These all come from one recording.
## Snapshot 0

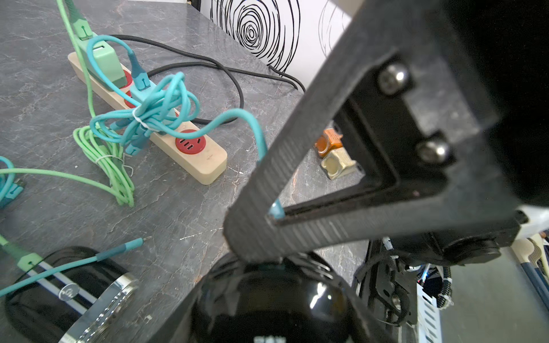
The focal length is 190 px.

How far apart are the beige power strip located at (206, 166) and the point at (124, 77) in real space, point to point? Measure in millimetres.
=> 157
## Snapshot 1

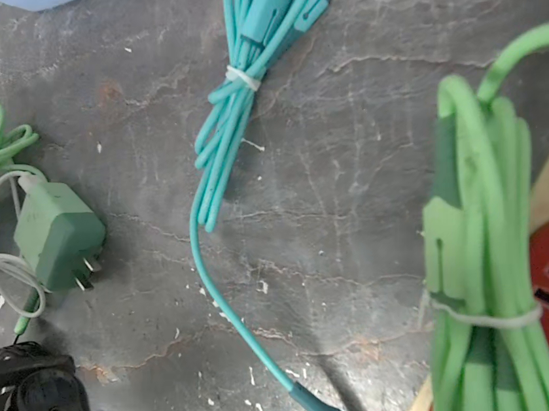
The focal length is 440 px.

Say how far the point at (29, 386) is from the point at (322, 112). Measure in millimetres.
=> 149
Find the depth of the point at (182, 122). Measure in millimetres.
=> 211
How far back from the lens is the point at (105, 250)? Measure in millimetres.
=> 241
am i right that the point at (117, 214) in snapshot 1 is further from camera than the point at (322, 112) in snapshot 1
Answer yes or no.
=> Yes
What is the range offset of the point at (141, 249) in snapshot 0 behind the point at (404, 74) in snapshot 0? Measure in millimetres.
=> 147
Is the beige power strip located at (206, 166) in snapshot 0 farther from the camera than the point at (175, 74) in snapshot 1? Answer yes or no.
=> Yes
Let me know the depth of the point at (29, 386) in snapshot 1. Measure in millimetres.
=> 157
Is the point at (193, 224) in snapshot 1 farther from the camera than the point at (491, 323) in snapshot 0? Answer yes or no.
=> No
